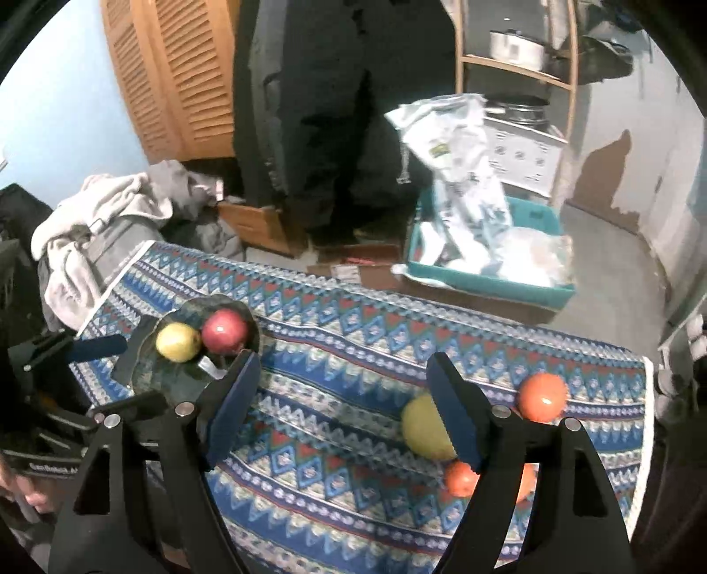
Order the point at x=273, y=493 and the point at x=152, y=262 by distance to the camera: which is closest?
A) the point at x=273, y=493
B) the point at x=152, y=262
=> A)
Work out how far the point at x=279, y=341 is from the camera's viewpoint.
A) 58cm
B) 17cm
C) 39cm
D) 26cm
=> C)
Which object lies further away from the lens, the point at x=485, y=245 or the point at x=173, y=161?
A) the point at x=173, y=161
B) the point at x=485, y=245
=> A)
i need the depth for the point at x=277, y=213
A) 653cm
B) 85cm
C) 331cm
D) 168cm
=> B)
How far is the point at x=379, y=473 from me, looking through this camera?
A) 26cm
B) 10cm
C) 16cm
D) 6cm
=> A)
how far between the point at x=152, y=262 and the point at x=273, y=493
A) 15cm
B) 55cm
C) 8cm
D) 28cm
=> B)
What's the distance between the point at x=485, y=245 and the point at x=379, y=473?
A) 95cm
B) 438cm
C) 44cm
D) 204cm
=> C)
